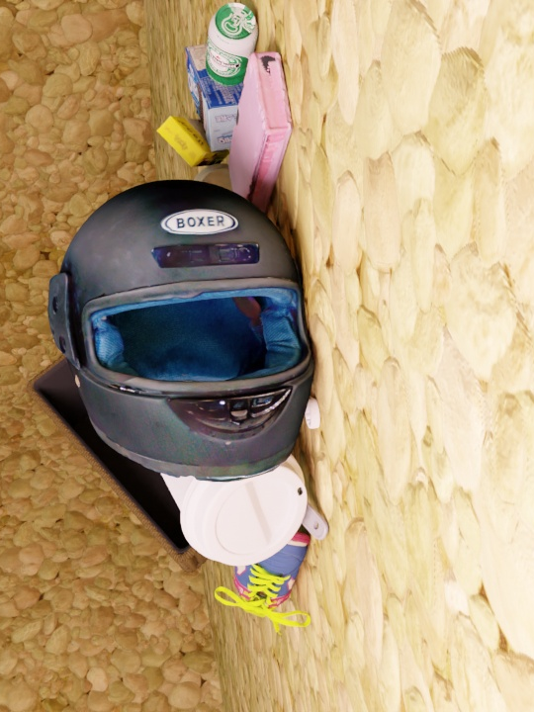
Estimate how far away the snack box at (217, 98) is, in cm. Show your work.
Edges: (193, 45), (227, 151)
Actual span ≈ 13.9 cm
Span in the image = √((227 − 193)² + (151 − 45)²) = 111 px
Focal length ≈ 910 px
Distance from the camera = focal length × actual span ÷ span in the image = 910 × 13.9 ÷ 111 = 114.0 cm
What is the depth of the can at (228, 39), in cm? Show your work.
Edges: (237, 2), (225, 85)
Actual span ≈ 9.2 cm
Span in the image = √((237 − 225)² + (85 − 2)²) = 84 px
Distance from the camera = focal length × actual span ÷ span in the image = 910 × 9.2 ÷ 84 = 99.7 cm
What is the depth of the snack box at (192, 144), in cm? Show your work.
Edges: (168, 117), (217, 163)
Actual span ≈ 8.3 cm
Span in the image = √((217 − 168)² + (163 − 117)²) = 67 px
Distance from the camera = focal length × actual span ÷ span in the image = 910 × 8.3 ÷ 67 = 112.7 cm
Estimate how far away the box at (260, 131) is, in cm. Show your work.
Edges: (277, 52), (248, 200)
Actual span ≈ 16.0 cm
Span in the image = √((277 − 248)² + (200 − 52)²) = 151 px
Distance from the camera = focal length × actual span ÷ span in the image = 910 × 16.0 ÷ 151 = 96.4 cm
